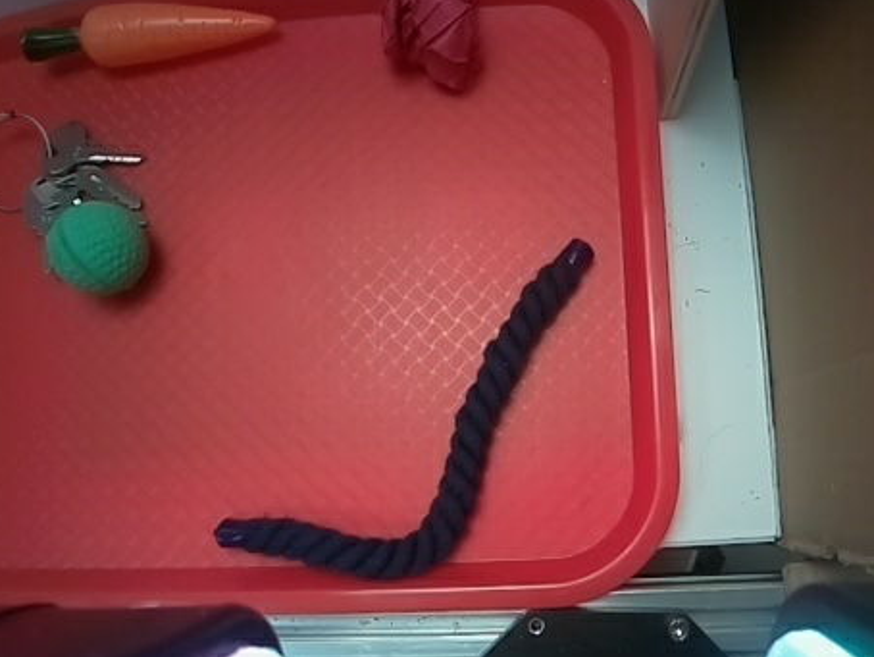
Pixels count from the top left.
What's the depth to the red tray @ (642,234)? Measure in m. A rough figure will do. Roughly 0.30 metres.
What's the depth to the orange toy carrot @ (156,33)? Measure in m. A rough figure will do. Roughly 0.31 metres.
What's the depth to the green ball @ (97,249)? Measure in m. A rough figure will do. Roughly 0.29 metres.
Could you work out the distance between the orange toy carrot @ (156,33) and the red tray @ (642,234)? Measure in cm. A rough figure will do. Roughly 27 centimetres.
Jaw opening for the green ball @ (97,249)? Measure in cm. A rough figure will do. Roughly 4 centimetres.
